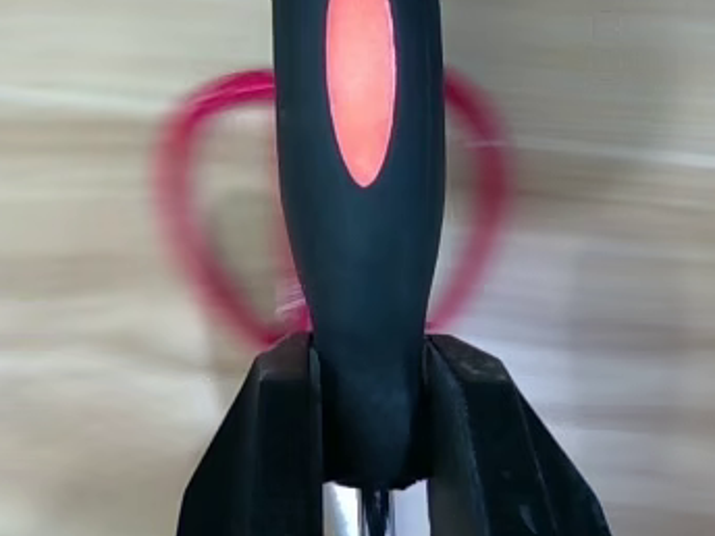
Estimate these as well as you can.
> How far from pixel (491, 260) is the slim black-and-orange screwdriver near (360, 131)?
about 0.131 m
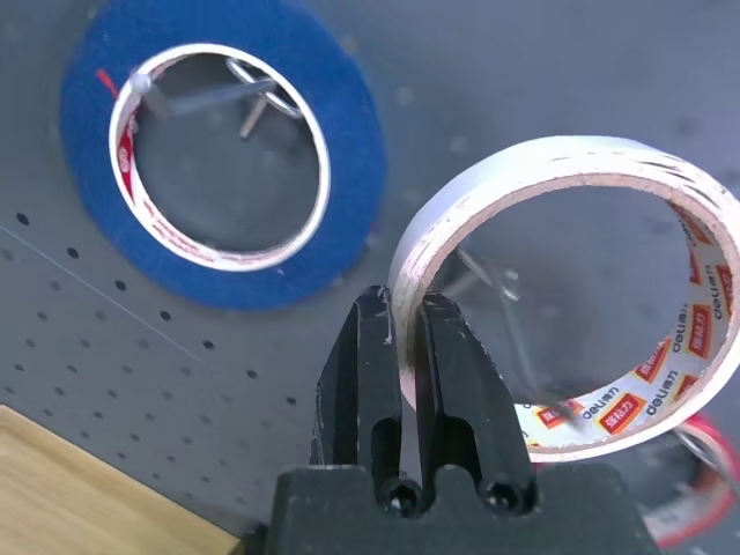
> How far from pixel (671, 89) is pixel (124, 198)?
about 0.194 m
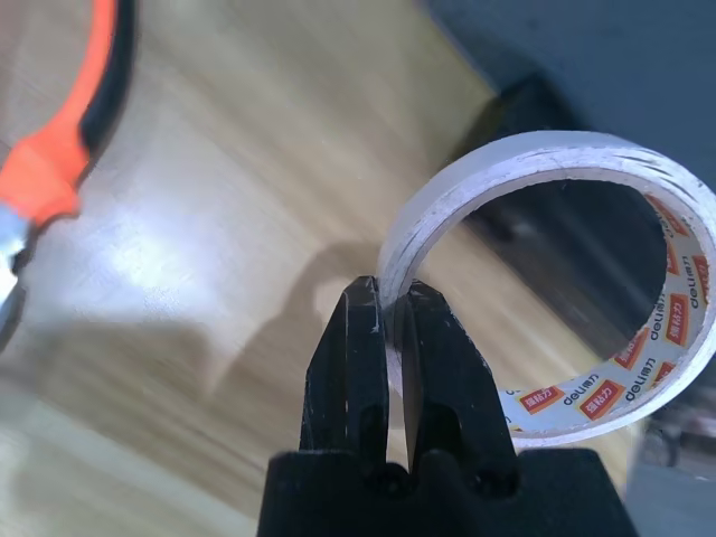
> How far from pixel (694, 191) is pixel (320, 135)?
about 0.136 m
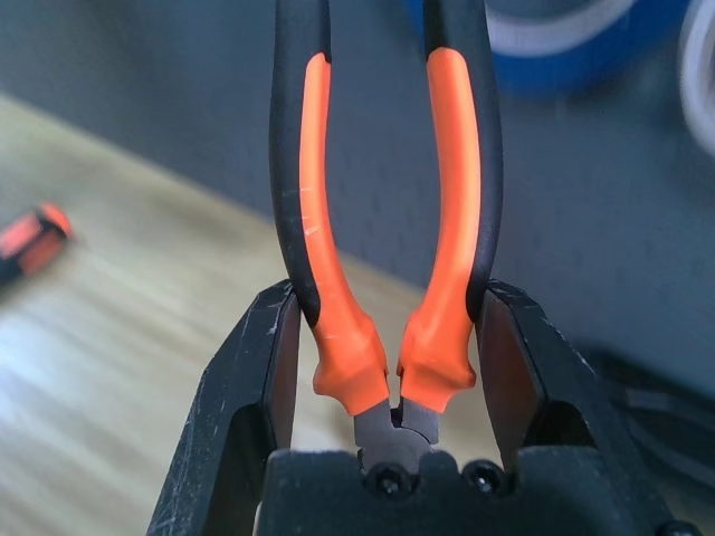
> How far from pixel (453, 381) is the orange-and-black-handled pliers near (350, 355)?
about 0.027 m
